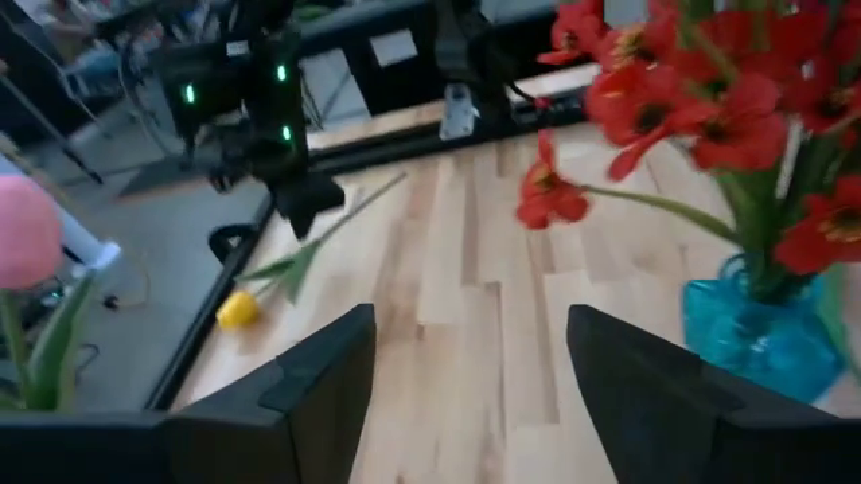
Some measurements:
Input: To make the broad green leaf seen at (55, 351) bump the blue vase seen at (760, 340) by a sideways shove, should the shove go leftward or rightward, as the camera sees it?
Options: rightward | leftward
Output: rightward
Input: Would shifting the gripper to the right, as the camera sees it, shrink its sideways misalignment with the blue vase seen at (760, 340)?
Options: no | yes
Output: yes
Input: Sliding the camera sideways to centre the broad green leaf seen at (55, 351), which way should it move, left or right?
Options: right | left
Output: left
Input: Suppose a toy car drives from the pink tulip seen at (31, 230) straight to the photo's left side. Does it have to cross the middle of the photo?
Options: no | yes
Output: no
